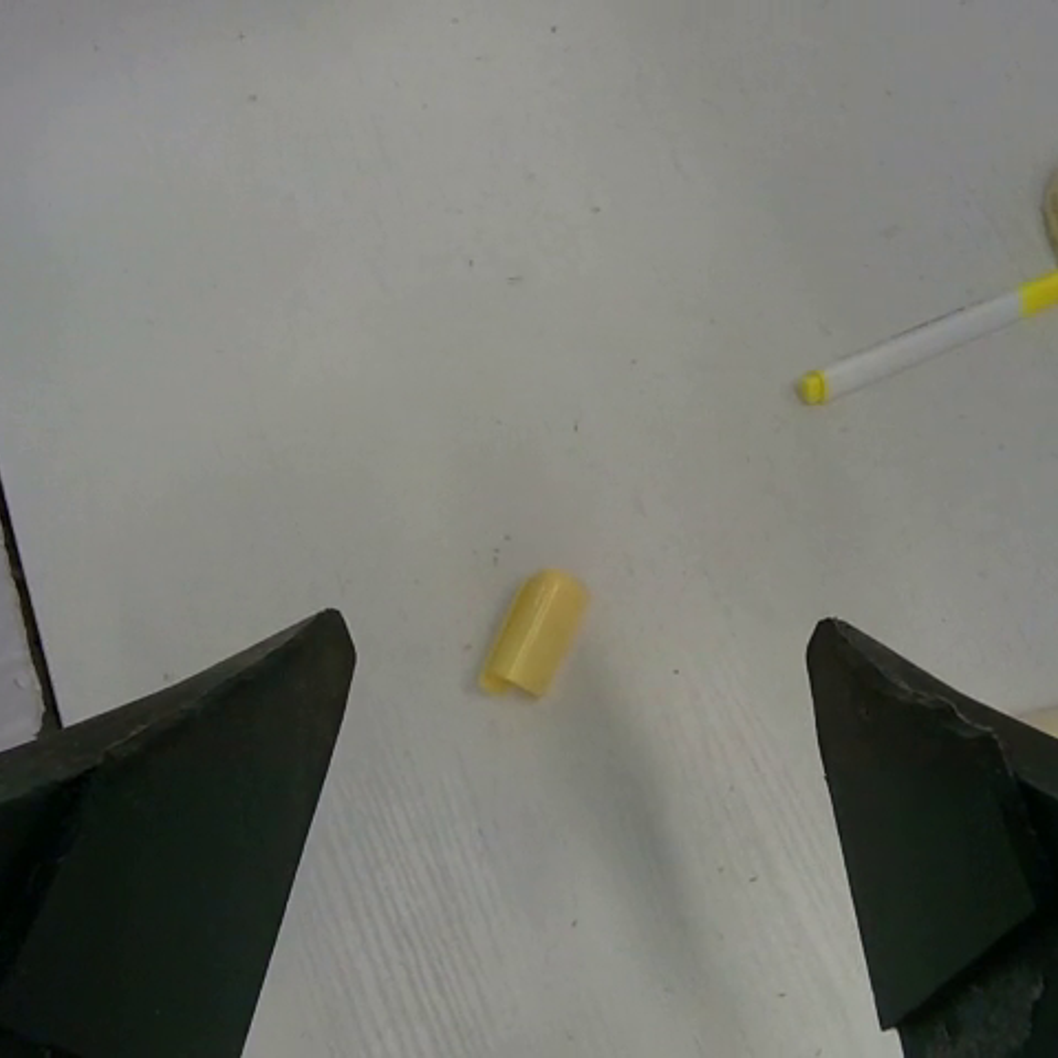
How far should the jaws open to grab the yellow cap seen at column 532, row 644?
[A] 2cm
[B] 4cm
A
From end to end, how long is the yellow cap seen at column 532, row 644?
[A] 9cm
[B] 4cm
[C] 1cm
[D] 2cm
B
